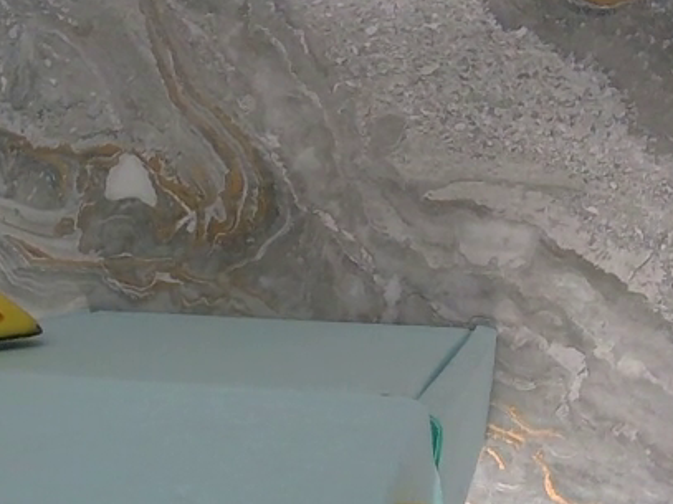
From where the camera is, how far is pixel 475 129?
0.204 meters

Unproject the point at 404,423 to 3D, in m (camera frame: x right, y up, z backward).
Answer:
(0.011, -0.027, -0.099)

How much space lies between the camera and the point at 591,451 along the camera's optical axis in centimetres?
19.9

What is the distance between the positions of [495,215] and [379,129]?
0.047 meters

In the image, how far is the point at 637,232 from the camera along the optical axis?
0.191m

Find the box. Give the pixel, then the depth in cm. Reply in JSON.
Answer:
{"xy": [147, 450], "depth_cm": 10.1}

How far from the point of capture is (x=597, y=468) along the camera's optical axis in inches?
7.83

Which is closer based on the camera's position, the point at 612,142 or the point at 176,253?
the point at 612,142

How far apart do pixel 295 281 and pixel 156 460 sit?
13.1 centimetres

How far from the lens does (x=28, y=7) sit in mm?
251

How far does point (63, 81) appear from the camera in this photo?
0.817 ft

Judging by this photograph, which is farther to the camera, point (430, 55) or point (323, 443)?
point (430, 55)

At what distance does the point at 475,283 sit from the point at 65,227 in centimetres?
15.6

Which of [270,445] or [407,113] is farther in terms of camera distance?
[407,113]

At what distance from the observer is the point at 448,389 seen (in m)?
0.140

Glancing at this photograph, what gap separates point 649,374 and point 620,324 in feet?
0.059

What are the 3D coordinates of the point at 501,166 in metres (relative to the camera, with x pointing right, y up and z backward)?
(0.052, 0.027, -0.203)

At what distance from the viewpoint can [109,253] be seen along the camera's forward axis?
24.8cm
